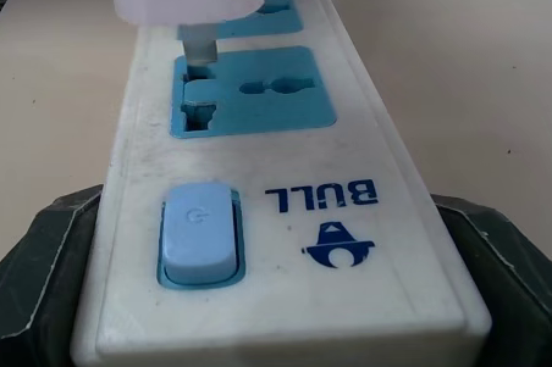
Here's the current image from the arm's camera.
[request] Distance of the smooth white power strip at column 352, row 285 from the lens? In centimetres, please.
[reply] approx. 6.4 centimetres
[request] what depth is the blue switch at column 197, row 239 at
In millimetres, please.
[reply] approx. 69 millimetres
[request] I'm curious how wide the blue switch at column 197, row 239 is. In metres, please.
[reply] approx. 0.011 metres
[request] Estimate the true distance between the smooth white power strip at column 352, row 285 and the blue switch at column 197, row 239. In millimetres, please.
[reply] approx. 22 millimetres
